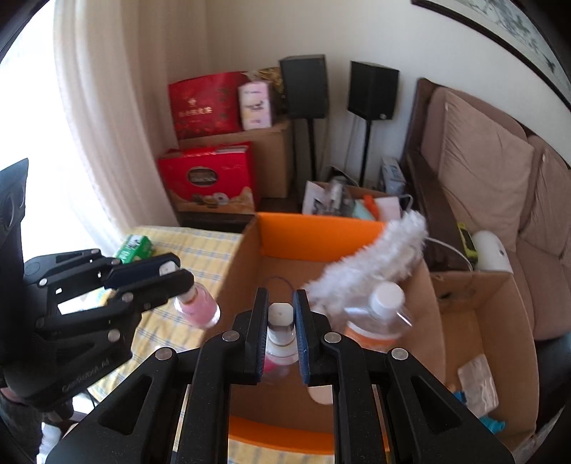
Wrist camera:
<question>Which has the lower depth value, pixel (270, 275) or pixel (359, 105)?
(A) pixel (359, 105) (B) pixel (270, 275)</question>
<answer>(B)</answer>
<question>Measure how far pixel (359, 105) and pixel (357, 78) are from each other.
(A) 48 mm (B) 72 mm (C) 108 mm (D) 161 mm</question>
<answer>(C)</answer>
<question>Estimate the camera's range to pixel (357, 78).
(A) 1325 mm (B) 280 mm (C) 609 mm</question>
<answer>(C)</answer>
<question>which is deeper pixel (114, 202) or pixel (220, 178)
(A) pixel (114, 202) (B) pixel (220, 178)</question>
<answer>(B)</answer>
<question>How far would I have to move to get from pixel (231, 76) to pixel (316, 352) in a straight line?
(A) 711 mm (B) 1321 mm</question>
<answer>(A)</answer>
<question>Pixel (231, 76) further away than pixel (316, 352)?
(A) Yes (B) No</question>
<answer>(A)</answer>
